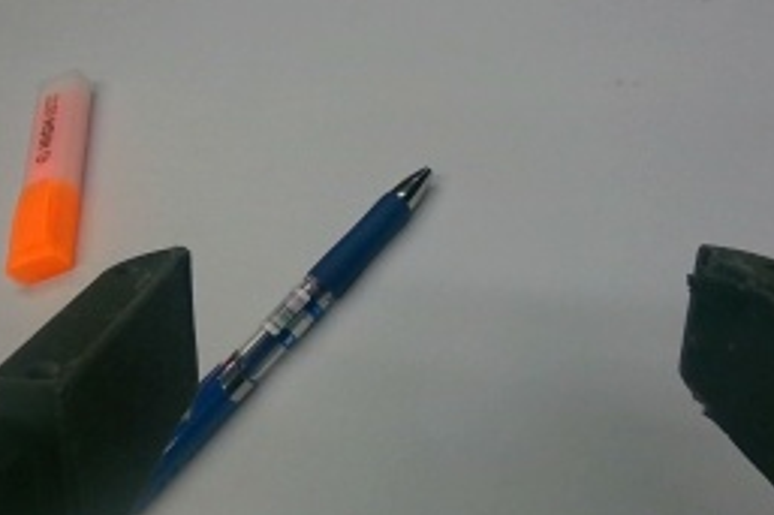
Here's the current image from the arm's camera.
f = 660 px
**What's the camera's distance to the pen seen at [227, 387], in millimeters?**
Around 190 mm.

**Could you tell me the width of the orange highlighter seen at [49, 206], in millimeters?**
Close to 24 mm.

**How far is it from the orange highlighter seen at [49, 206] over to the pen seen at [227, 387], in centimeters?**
That's roughly 12.4 cm.

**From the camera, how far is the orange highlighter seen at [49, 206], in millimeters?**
Depth: 258 mm.

